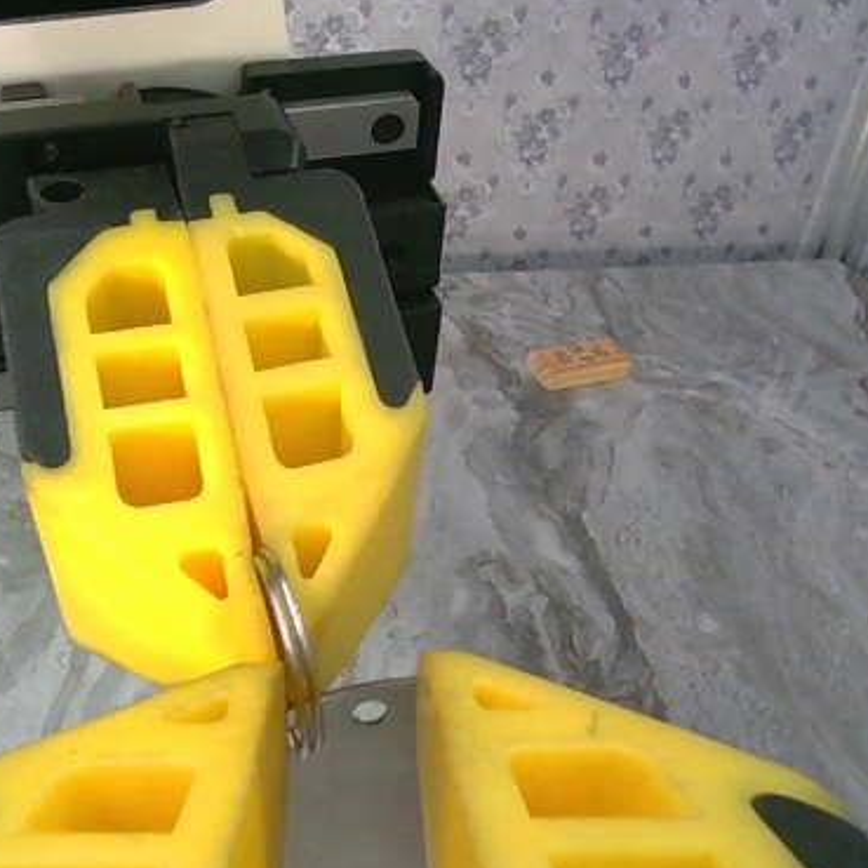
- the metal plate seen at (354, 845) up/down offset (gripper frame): down by 21.9cm
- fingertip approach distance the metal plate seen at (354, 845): 14.6cm
